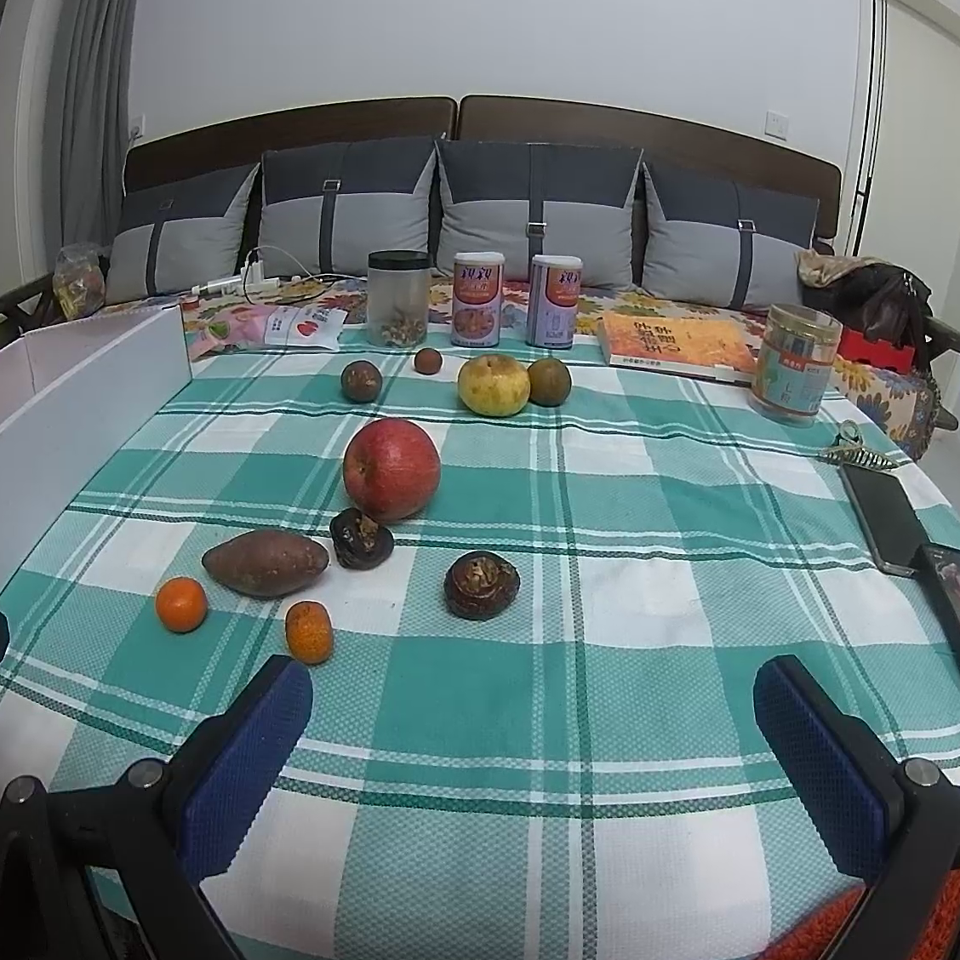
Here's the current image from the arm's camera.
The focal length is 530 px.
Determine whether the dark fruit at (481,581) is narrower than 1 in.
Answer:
no
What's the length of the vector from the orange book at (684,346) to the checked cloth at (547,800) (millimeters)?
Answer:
about 597 mm
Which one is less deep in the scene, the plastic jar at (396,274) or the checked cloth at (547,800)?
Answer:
the checked cloth
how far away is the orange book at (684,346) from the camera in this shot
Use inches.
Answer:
about 25.7 in
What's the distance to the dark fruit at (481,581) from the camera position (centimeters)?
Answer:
about 28.2 cm
